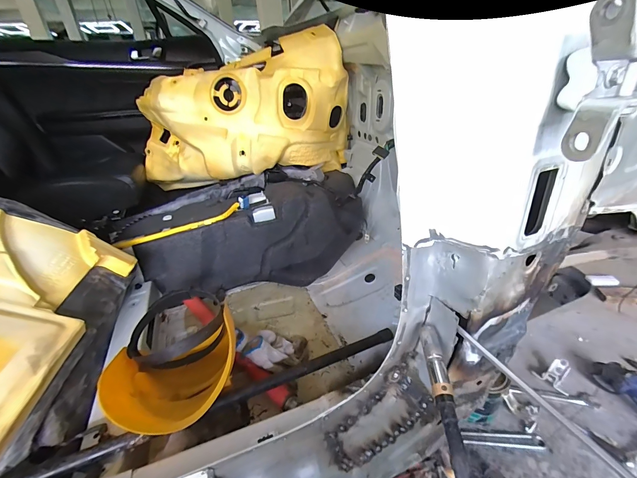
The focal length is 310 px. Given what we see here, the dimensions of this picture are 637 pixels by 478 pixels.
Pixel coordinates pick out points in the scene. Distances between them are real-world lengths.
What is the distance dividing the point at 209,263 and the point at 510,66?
3.018ft

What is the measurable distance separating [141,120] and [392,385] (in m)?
1.713

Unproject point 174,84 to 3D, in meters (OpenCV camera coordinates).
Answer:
(-0.541, -0.580, 1.151)

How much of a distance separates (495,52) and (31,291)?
2.966ft

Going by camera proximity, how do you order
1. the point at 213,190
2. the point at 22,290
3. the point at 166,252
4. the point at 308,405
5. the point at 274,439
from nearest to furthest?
the point at 274,439
the point at 308,405
the point at 22,290
the point at 166,252
the point at 213,190

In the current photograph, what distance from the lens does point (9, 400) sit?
0.508 meters

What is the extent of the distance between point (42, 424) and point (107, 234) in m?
0.581

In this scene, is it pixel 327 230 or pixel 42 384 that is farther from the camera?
pixel 327 230

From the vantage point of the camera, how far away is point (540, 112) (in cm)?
27.1

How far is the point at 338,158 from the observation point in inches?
52.54

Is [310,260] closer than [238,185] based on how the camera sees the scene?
Yes

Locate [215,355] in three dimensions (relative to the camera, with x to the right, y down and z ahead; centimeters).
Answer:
(-24.4, 27.6, 72.8)

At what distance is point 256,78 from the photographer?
1.097m

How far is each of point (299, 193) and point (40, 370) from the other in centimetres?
75.4

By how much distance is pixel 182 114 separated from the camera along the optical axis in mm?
1154

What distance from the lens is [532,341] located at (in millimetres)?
1207

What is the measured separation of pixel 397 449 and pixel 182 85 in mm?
1285

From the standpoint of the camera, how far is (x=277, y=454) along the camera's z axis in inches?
18.90

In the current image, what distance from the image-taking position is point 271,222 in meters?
1.006

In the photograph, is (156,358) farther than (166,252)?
No

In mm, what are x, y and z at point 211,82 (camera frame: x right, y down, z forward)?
(-392, -573, 1124)

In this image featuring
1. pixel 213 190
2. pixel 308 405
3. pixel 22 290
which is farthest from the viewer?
pixel 213 190

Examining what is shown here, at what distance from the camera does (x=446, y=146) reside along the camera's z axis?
31.5 cm
